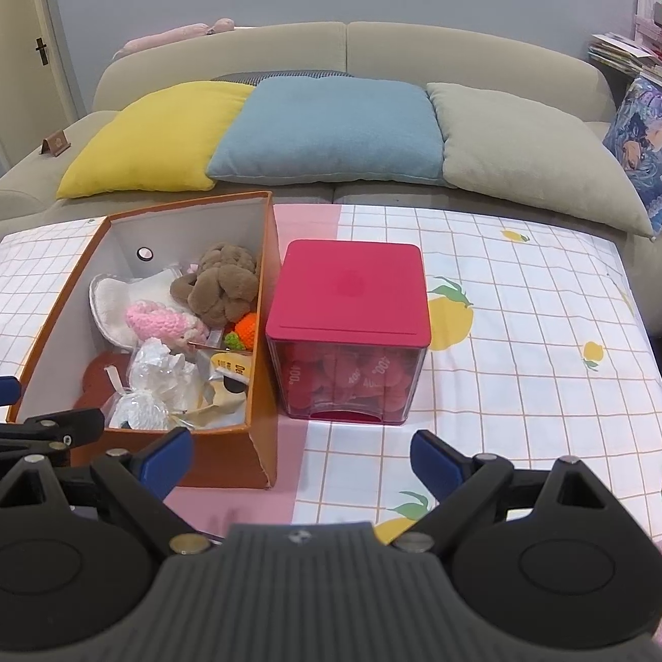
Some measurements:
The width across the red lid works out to 119 mm.
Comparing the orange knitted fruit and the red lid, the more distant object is the orange knitted fruit.
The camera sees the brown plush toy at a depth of 372 mm.
